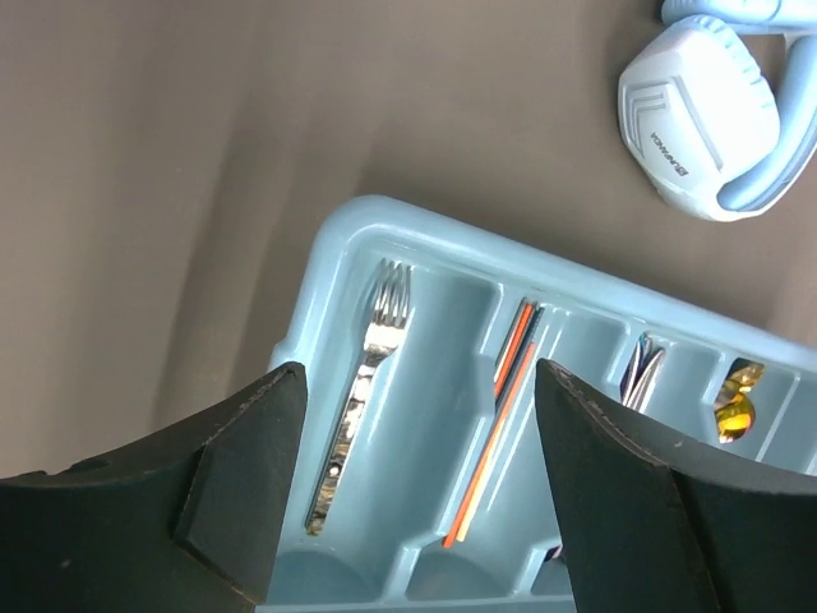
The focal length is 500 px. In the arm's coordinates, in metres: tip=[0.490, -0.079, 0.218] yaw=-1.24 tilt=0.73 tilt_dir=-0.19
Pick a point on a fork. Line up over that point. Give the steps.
Fork: at (370, 370)
Going straight down, the gripper lands at: (335, 298)
Error right in the picture: about 0.041 m
Error up in the picture: about -0.072 m
Picture right, in the arm's axes = (cos(yaw), sin(yaw)) = (cos(-1.24), sin(-1.24)) = (0.325, -0.946)
Picture up, in the arm's axes = (-sin(yaw), cos(yaw)) = (0.946, 0.325)
Move = error right * picture right + error up * picture up = 0.041 * (0.325, -0.946) + (-0.072) * (0.946, 0.325) = (-0.055, -0.062) m
New position = tip + move = (0.490, -0.079) + (-0.055, -0.062) = (0.435, -0.141) m
Distance to move = sqrt((-0.055)^2 + (-0.062)^2) = 0.083 m
Lined up to begin with (within 0.02 m)? 0.083 >= 0.02, so no
